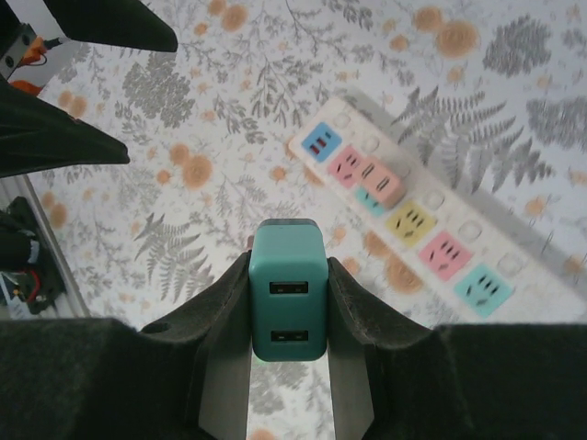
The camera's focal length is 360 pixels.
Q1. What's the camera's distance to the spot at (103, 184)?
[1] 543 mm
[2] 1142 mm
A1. 1

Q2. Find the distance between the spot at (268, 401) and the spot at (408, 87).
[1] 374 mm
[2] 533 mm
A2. 1

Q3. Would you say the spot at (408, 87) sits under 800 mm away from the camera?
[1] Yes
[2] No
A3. 1

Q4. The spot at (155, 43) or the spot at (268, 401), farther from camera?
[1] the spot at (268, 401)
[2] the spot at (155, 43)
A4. 1

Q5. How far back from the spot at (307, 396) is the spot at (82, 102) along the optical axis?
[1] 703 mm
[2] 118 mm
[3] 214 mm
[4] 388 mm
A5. 3

